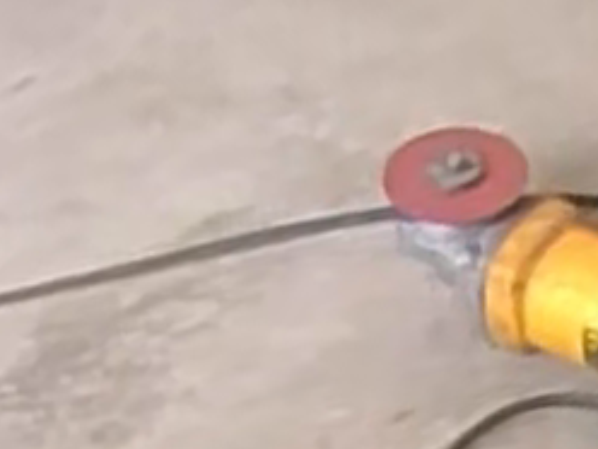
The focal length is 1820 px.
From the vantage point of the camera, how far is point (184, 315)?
1033 mm

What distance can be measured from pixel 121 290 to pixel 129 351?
55 millimetres

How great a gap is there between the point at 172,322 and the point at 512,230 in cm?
21.1

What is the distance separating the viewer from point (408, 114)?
1.142 meters

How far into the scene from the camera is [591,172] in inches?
42.24

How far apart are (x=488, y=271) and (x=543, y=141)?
0.677 feet

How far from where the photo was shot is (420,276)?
1.013m

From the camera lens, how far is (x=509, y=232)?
92.8 cm

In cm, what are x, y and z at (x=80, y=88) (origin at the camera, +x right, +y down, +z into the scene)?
(-14.4, -9.1, 123.7)

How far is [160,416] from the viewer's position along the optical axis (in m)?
0.979

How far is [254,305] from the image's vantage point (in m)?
1.029

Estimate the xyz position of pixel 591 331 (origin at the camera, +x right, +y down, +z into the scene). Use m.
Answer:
(0.146, 0.054, 0.898)

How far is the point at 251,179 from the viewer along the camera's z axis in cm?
111.0

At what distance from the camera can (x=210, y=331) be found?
101.7 cm

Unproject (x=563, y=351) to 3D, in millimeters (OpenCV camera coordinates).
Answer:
(135, 65, 921)
